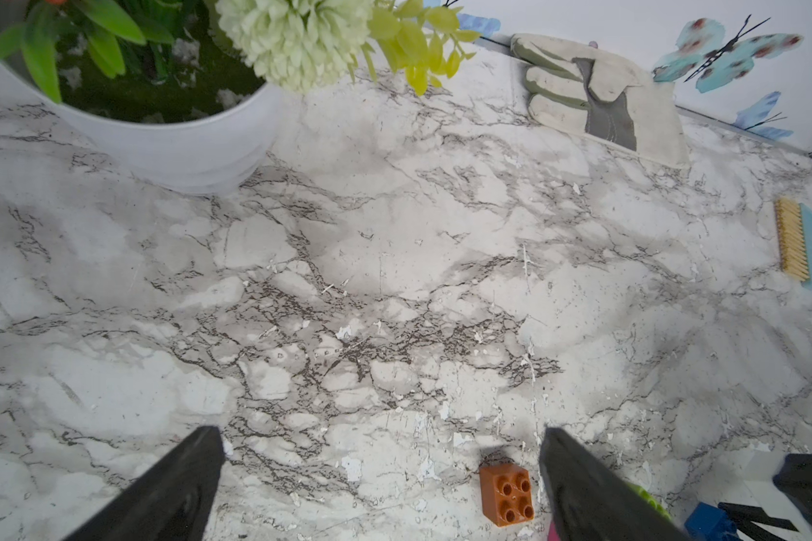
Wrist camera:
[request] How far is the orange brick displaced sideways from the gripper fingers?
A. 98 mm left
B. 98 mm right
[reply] B
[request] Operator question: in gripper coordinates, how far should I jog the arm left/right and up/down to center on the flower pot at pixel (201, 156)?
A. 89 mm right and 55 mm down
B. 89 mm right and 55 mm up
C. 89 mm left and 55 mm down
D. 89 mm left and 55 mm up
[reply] D
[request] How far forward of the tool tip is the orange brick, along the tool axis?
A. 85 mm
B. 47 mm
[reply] A
